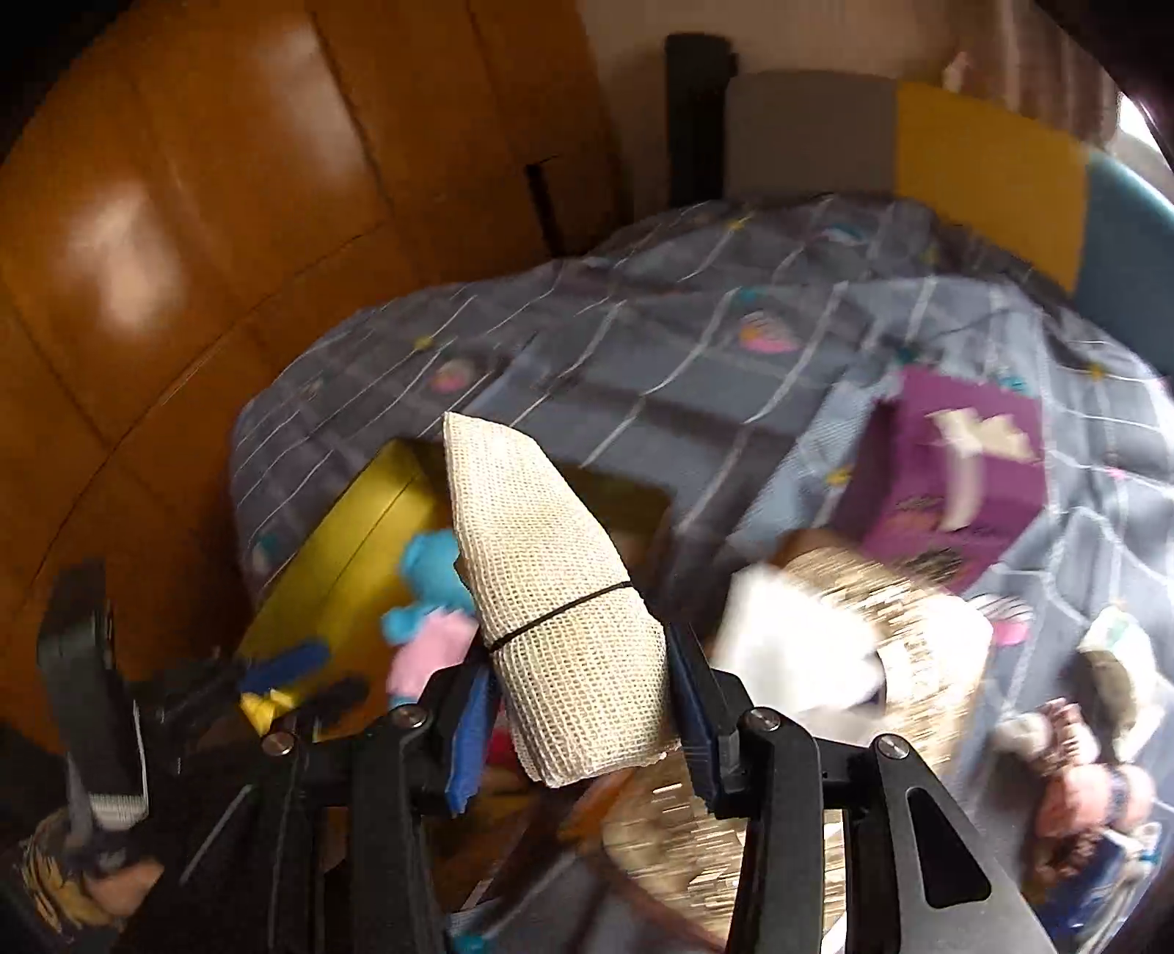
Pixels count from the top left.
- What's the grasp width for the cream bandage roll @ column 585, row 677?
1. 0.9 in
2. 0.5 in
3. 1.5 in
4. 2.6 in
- 3
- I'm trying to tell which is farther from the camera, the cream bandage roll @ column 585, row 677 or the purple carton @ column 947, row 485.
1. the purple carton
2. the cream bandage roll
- 1
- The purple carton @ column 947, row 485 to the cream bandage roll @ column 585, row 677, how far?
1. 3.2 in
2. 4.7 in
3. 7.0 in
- 3
